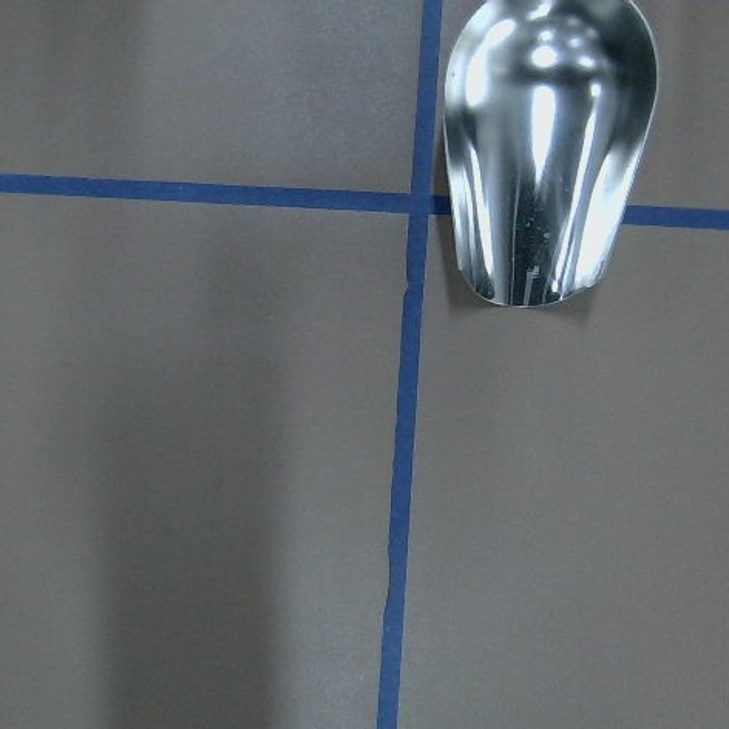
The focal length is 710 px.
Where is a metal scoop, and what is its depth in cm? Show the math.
Pixel: (552, 77)
Endpoints: (447, 152), (641, 152)
Span in the image = 641 − 447 = 194 px
Physical span ≈ 8.8 cm
Depth = focal length × physical span / span in the image = 710 × 8.8 / 194 = 32.2 cm
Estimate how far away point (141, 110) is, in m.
0.373
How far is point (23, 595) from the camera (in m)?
0.367
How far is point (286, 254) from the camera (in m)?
0.367
